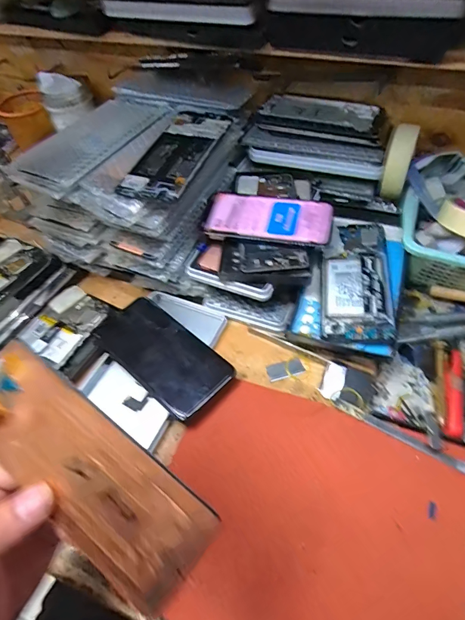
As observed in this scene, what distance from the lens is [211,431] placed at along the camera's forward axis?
14.68 inches

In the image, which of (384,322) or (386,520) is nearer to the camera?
(386,520)

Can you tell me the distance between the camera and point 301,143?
18.55 inches

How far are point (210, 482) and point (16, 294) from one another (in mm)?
315

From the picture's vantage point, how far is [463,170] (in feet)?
1.497

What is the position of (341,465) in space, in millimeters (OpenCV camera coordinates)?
(98, 140, 348)

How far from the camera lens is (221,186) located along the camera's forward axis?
1.573 feet

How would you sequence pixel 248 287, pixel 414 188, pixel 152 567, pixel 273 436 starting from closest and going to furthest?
pixel 152 567
pixel 273 436
pixel 248 287
pixel 414 188

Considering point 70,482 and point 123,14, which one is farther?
point 123,14

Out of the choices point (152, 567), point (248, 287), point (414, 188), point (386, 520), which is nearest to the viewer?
point (152, 567)

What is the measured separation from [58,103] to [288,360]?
1.684ft

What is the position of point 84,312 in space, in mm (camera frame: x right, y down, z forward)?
(-176, 2, 462)

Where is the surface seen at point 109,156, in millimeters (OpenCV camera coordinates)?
(-137, -172, 433)

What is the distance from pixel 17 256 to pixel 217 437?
34.0cm

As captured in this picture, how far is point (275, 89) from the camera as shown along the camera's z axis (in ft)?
1.635

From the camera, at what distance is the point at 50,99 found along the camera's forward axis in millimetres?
590

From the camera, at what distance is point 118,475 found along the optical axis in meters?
0.201

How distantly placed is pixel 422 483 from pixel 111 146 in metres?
0.457

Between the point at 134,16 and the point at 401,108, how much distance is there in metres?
0.324

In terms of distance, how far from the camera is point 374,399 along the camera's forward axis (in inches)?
15.04

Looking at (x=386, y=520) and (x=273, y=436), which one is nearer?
(x=386, y=520)

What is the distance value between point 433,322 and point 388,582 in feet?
0.818

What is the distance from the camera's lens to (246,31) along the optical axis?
1.327ft
